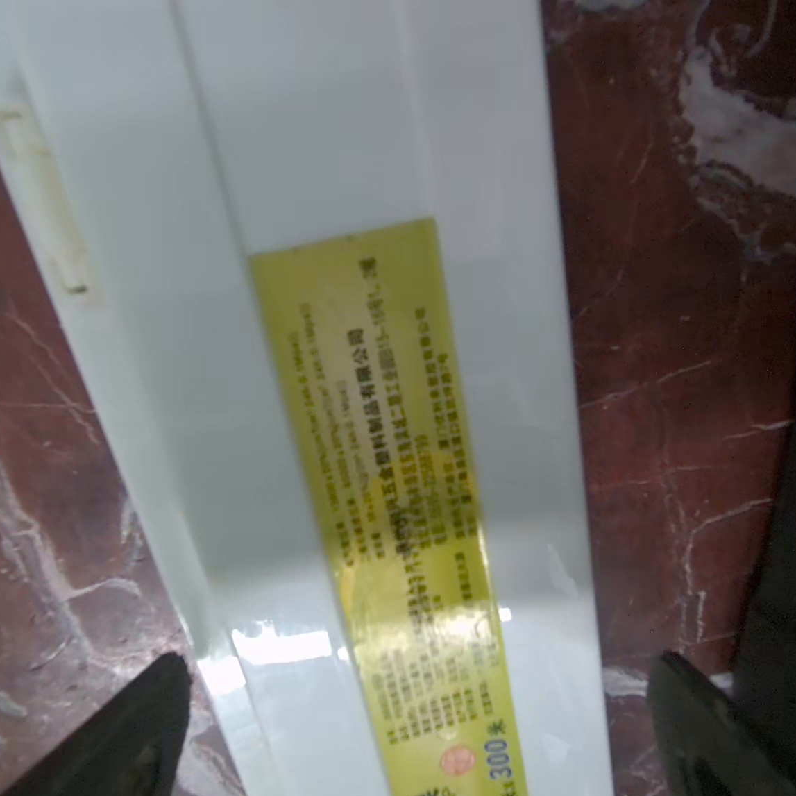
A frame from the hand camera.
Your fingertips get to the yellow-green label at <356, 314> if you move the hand 1.1 centimetres to the left, 6.6 centimetres up and 1.4 centimetres forward.
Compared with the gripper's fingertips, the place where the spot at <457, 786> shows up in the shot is lower.
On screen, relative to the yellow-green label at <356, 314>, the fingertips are lower.
